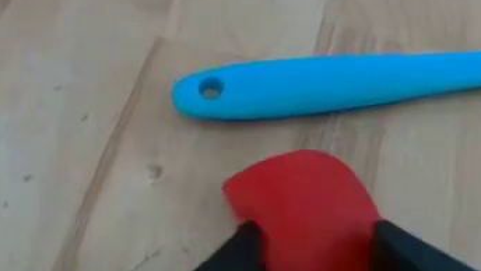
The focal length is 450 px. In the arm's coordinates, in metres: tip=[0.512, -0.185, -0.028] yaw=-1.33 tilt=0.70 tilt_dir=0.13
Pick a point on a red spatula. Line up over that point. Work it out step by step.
Red spatula: pixel (311, 239)
Spot straight below the gripper: (311, 238)
Offset right in the picture: about -0.003 m
Offset up in the picture: about -0.002 m
Picture right, in the arm's axes = (cos(yaw), sin(yaw)) = (cos(-1.33), sin(-1.33)) = (0.238, -0.971)
Picture up, in the arm's axes = (-sin(yaw), cos(yaw)) = (0.971, 0.238)
Move = offset right * picture right + offset up * picture up = -0.003 * (0.238, -0.971) + (-0.002) * (0.971, 0.238) = (-0.003, 0.002) m
Target = tip + move = (0.512, -0.185) + (-0.003, 0.002) = (0.509, -0.183) m
Length of the move = sqrt((-0.003)^2 + 0.002^2) = 0.004 m
Lined up already (within 0.02 m)? 0.004 < 0.02, so yes
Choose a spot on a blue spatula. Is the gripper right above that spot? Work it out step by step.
Blue spatula: pixel (420, 71)
Spot straight below the gripper: (311, 238)
Offset right in the picture: about 0.025 m
Offset up in the picture: about 0.038 m
Picture right, in the arm's axes = (cos(yaw), sin(yaw)) = (cos(-1.33), sin(-1.33)) = (0.238, -0.971)
Picture up, in the arm's axes = (-sin(yaw), cos(yaw)) = (0.971, 0.238)
Move = offset right * picture right + offset up * picture up = 0.025 * (0.238, -0.971) + 0.038 * (0.971, 0.238) = (0.043, -0.015) m
Target = tip + move = (0.512, -0.185) + (0.043, -0.015) = (0.555, -0.200) m
Length of the move = sqrt(0.043^2 + (-0.015)^2) = 0.046 m
Lined up (within 0.02 m)? 0.046 >= 0.02, so no
